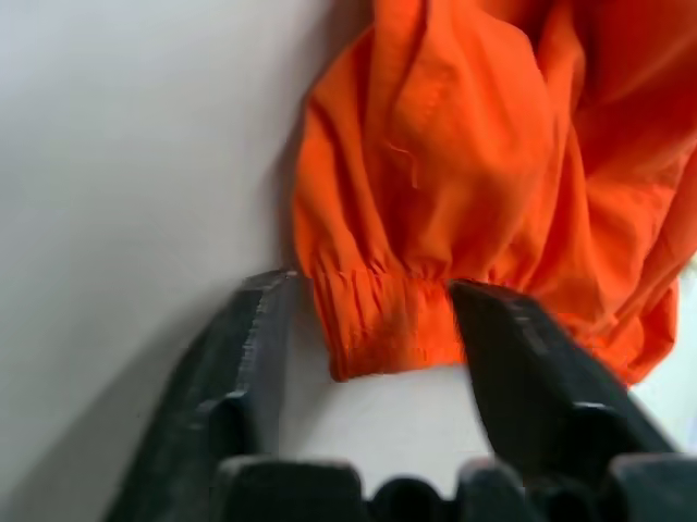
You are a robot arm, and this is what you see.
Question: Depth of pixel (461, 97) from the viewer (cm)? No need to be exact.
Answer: 9 cm

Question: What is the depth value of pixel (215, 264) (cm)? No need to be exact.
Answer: 10 cm

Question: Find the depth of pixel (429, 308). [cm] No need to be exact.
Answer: 12 cm

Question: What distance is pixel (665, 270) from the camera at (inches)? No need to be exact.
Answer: 7 in

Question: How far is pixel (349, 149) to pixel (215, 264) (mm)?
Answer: 41 mm

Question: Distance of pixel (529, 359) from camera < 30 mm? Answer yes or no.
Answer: no

